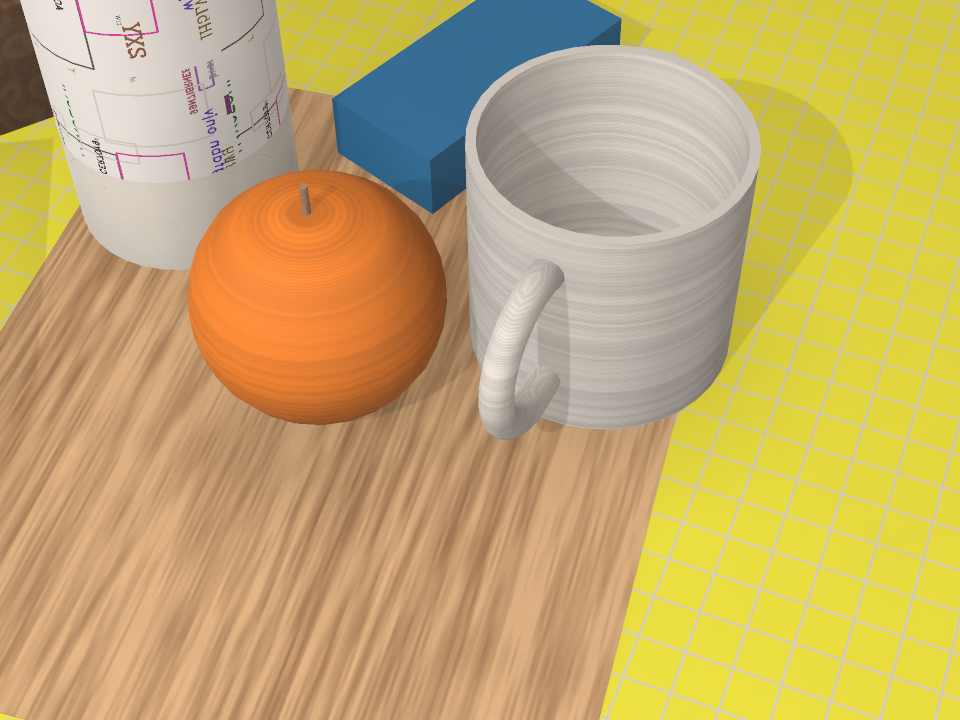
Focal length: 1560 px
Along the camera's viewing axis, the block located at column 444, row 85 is 0.543 m out.
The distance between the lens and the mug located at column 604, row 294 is 0.431 m.
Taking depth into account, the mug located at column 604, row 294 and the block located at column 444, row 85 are 0.144 m apart.
